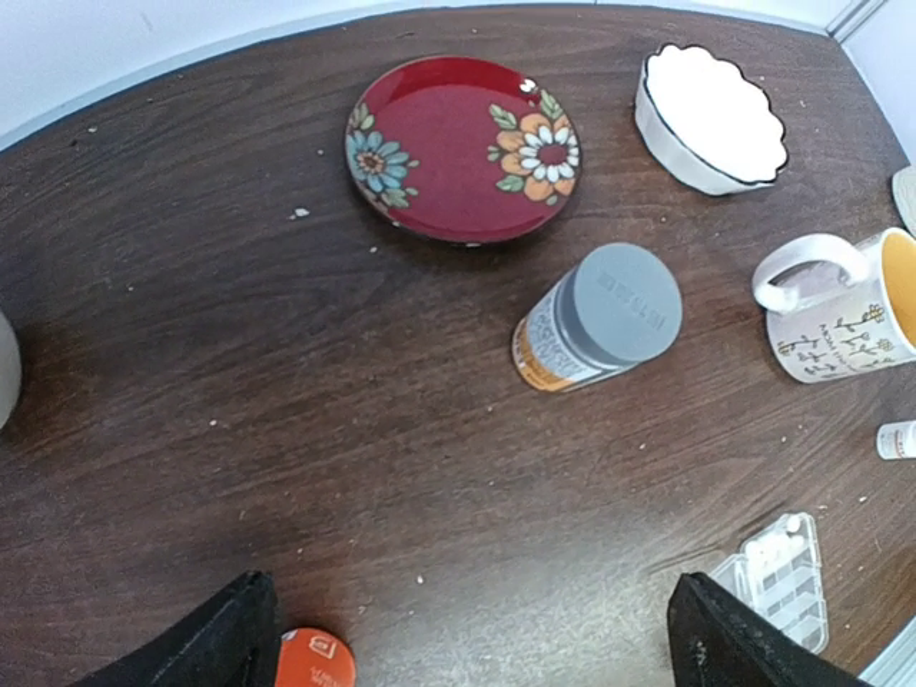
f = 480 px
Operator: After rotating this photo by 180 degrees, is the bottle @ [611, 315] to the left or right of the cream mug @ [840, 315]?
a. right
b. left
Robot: a.
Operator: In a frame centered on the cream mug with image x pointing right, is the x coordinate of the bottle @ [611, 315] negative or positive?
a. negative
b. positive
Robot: a.
